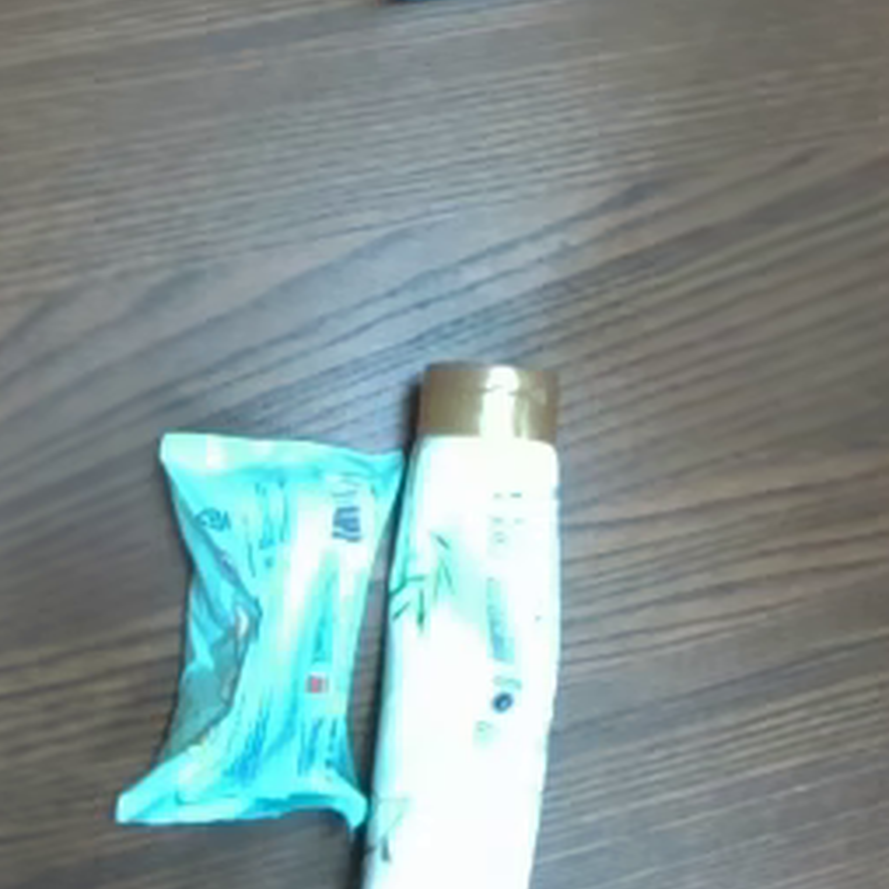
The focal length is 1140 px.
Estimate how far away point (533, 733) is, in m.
0.365
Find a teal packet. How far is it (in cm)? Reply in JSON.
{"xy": [278, 502], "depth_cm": 38.1}
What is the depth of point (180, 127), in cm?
43.2
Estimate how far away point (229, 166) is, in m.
0.432
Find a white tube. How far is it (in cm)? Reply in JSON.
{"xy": [474, 558], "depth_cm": 36.9}
